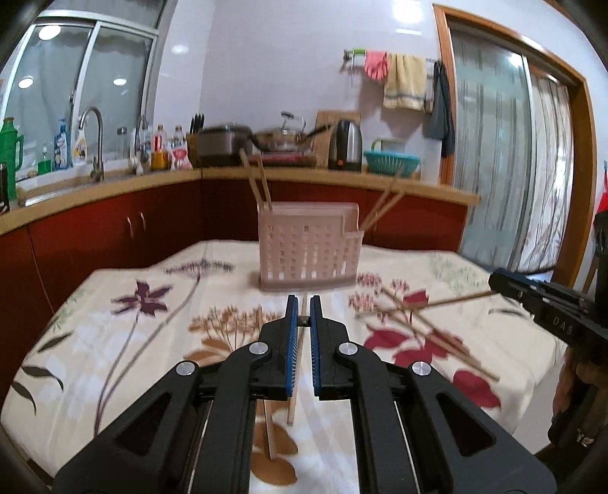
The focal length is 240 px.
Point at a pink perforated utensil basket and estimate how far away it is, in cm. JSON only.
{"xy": [309, 242], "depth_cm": 38.5}
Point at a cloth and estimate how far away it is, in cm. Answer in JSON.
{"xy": [406, 79], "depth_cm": 93.2}
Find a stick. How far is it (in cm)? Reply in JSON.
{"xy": [361, 228], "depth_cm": 41.1}
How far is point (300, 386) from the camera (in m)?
0.226
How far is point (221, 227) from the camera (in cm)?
102.3
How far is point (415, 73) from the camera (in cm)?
91.8
